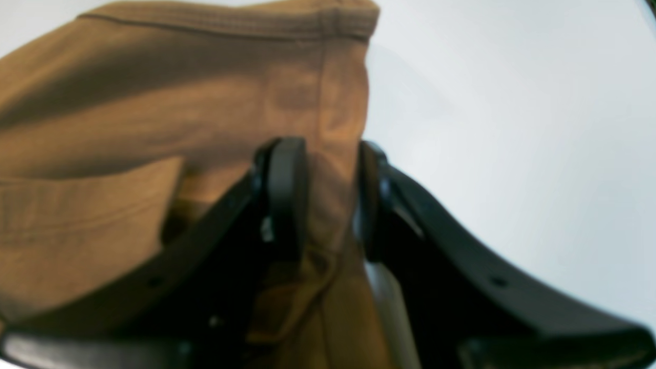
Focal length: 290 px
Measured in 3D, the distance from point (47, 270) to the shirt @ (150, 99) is 3.0 in.
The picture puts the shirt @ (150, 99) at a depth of 4.8 in.
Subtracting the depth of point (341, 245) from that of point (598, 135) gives 1.0 in.
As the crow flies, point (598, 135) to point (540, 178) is 1.5 in.
